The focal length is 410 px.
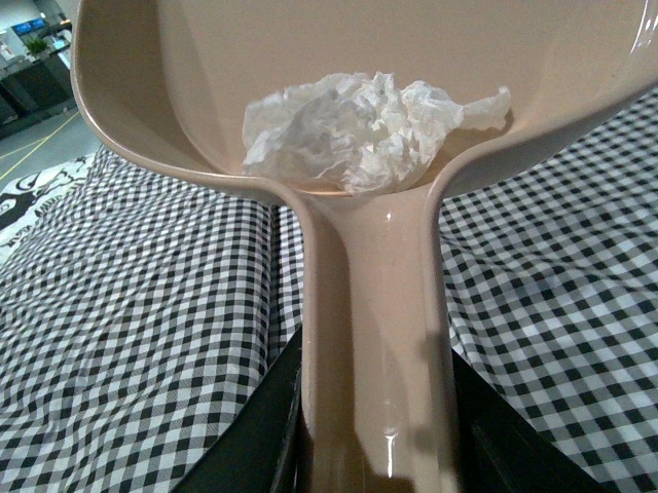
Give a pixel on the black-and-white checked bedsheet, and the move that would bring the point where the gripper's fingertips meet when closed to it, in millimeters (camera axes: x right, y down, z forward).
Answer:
(135, 340), offset (-220, 75, 344)

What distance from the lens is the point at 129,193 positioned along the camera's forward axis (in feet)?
2.55

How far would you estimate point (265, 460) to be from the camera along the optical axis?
0.199 feet

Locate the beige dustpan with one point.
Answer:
(370, 340)

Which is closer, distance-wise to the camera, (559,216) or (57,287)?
(559,216)

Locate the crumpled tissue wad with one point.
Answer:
[360,123]

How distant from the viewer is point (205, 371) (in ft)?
1.25

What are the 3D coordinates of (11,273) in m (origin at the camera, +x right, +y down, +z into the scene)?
(-0.516, 0.035, 0.661)

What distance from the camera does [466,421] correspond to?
0.233 ft

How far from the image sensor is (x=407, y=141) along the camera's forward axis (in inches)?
5.25

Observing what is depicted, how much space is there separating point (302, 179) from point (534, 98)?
94mm

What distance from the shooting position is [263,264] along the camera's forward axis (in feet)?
1.75

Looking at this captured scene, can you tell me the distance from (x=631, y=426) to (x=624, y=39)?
0.14m

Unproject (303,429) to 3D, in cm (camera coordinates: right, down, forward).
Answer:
(-0.4, 3.1, 7.2)

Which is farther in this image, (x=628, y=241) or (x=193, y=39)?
(x=628, y=241)

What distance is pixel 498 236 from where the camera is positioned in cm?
48.6

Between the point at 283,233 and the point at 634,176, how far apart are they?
46.2 cm

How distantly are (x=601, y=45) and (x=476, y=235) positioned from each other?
0.37m

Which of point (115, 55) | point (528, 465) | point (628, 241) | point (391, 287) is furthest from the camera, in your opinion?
point (628, 241)

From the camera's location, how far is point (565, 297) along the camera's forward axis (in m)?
0.39
